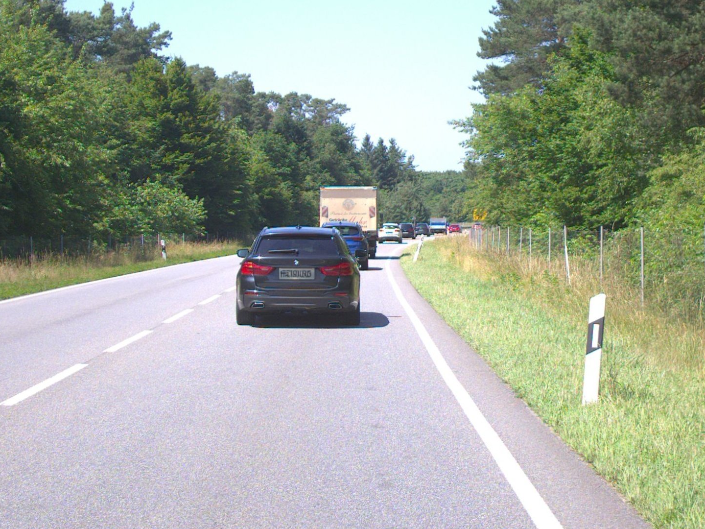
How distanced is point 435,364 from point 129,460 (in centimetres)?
773

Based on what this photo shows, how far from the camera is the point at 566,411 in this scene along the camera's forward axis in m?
13.1

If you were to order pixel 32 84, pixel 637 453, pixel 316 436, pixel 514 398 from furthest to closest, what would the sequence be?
pixel 32 84 → pixel 514 398 → pixel 316 436 → pixel 637 453

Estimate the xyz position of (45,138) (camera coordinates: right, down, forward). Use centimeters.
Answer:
(-1172, -476, 6385)

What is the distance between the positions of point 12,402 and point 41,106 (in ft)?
167

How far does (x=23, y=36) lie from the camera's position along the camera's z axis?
67.0 metres

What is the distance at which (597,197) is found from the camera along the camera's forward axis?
62.2 m

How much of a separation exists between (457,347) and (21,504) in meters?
12.2

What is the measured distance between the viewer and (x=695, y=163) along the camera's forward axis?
4625 cm

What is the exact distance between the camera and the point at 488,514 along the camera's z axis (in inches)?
351

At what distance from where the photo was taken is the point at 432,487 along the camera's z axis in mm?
9805

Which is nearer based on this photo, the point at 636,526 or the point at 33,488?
the point at 636,526

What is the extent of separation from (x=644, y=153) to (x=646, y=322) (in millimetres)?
30336

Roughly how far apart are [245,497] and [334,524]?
90cm

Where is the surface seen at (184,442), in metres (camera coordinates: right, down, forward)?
(-1.17, 1.23, 11.71)

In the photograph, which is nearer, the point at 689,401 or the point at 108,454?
the point at 108,454

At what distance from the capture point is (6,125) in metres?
53.2

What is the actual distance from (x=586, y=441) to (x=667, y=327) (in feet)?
30.7

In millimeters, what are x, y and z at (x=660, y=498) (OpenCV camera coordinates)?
(1660, 1251, 9063)

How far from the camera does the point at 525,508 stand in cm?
913

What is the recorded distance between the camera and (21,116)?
192 ft

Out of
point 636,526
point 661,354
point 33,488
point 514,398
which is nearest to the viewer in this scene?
point 636,526
